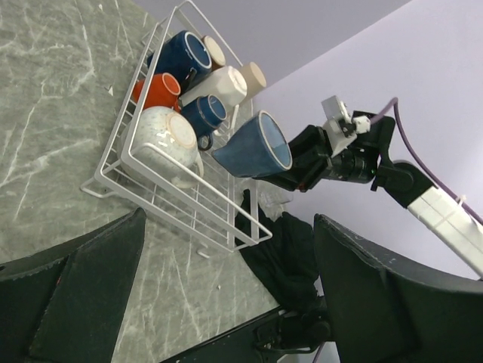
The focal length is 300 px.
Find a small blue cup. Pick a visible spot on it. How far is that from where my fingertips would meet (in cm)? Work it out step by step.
Where the fingertips would meet: at (228, 218), depth: about 14.9 cm
Small blue cup: at (257, 151), depth: about 40.7 cm
Ahead = object depth - fingertip depth = 40.7 - 14.9 = 25.8 cm
Right of the fingertips: about 3.0 cm
Down from the fingertips: about -6.1 cm
Distance = sqrt(ahead^2 + right^2 + down^2) = sqrt(25.8^2 + 3.0^2 + (-6.1)^2) = 26.7 cm
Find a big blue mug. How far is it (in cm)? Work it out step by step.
Pixel: (185, 58)
Edges: (167, 42), (195, 78)
Size in pixels = sqrt((195 - 167)^2 + (78 - 42)^2) = 46 px
True size: about 7.5 cm
Distance from the camera = focal length * true size / size in pixels = 300 * 7.5 / 46 = 48.9 cm
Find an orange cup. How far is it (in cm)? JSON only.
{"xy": [164, 90], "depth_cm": 44.9}
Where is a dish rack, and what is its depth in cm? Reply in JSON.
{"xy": [204, 209], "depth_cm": 40.3}
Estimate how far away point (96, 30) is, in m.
0.519
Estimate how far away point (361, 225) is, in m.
0.840
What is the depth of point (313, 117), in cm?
96.5
